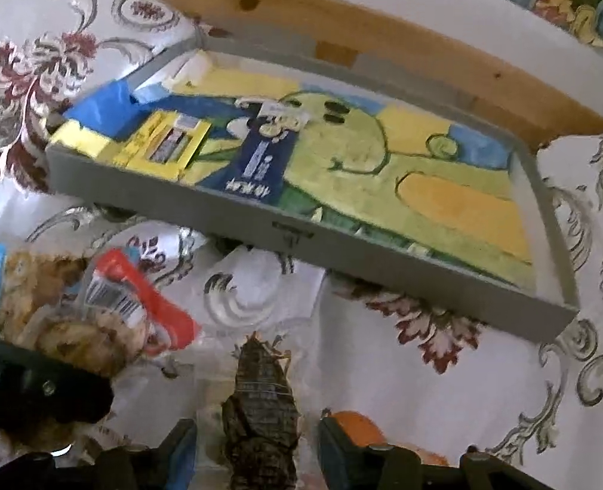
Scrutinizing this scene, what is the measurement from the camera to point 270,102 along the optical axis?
15.73 inches

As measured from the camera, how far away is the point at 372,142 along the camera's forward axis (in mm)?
390

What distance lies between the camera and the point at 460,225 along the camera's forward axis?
327mm

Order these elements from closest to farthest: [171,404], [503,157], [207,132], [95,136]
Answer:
[171,404], [95,136], [207,132], [503,157]

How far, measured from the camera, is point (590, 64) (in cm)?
47.4

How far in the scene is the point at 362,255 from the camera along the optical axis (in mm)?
248

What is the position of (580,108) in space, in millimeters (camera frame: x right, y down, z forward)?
(337, -179, 448)

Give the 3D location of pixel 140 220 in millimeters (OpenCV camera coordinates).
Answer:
(-100, -17, 268)

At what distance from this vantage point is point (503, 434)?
0.758 feet

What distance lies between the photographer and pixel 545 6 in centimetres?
45.5

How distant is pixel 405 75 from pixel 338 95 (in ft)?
0.317

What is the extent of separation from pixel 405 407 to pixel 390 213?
0.465 feet

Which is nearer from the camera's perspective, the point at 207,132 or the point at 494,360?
the point at 494,360

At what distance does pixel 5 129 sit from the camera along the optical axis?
27.0 centimetres

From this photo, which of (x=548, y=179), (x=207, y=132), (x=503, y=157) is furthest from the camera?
(x=503, y=157)

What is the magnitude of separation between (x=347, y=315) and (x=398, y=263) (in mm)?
44

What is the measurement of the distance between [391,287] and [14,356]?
0.216 m

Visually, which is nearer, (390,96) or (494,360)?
(494,360)

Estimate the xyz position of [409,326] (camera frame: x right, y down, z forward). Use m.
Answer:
(0.064, 0.047, 0.256)

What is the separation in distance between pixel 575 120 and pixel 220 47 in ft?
1.354

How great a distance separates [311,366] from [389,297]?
0.210 feet

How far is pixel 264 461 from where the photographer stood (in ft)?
0.376

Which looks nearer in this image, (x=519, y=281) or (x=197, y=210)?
(x=197, y=210)
